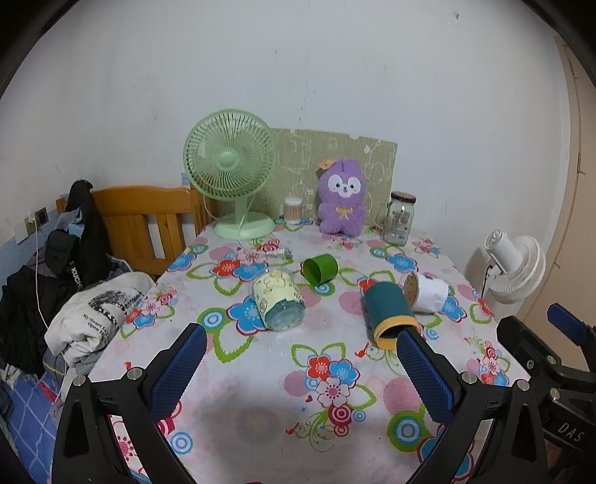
What's the camera depth reading for point (164, 390) in inches? Number only.
2.5
What distance is point (305, 425) from the camera at in inches? Number only.
7.9
In three-dimensional space, how far apart are point (305, 425) and point (361, 142) in inches? Number only.
27.1
Determine whether point (425, 196) is located at a distance greater than 40 inches from the camera. Return a boolean.
False
